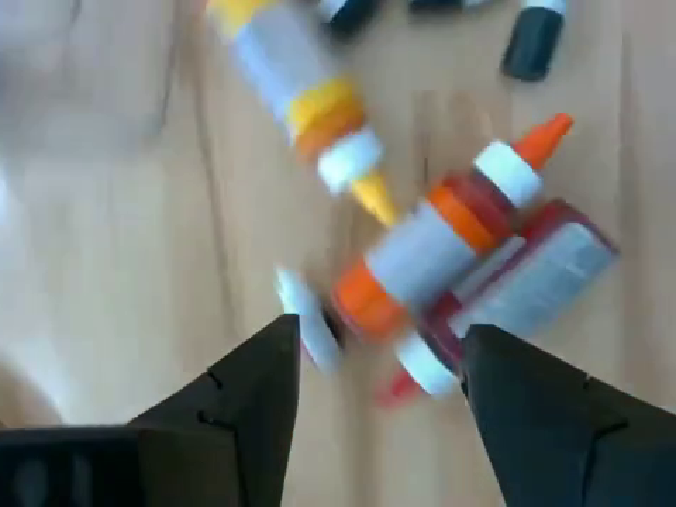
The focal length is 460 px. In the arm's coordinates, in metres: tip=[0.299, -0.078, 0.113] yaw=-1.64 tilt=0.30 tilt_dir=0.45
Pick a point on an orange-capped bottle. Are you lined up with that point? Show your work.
Orange-capped bottle: pixel (433, 254)
Where the gripper would land: (399, 288)
Error right in the image ≈ 0.014 m
Error up in the image ≈ 0.014 m
Image right, in the arm's axes = (cos(yaw), sin(yaw)) = (cos(-1.64), sin(-1.64)) = (-0.069, -0.998)
Image up, in the arm's axes = (-sin(yaw), cos(yaw)) = (0.998, -0.069)
Move = error right × image right + error up × image up = 0.014 × (-0.069, -0.998) + 0.014 × (0.998, -0.069) = (0.013, -0.015) m
Target = tip + move = (0.299, -0.078) + (0.013, -0.015) = (0.312, -0.093) m
Distance to move = √(0.013² + (-0.015)²) = 0.01985 m
Lined up (within 0.02 m)? 0.01985 < 0.02, so yes
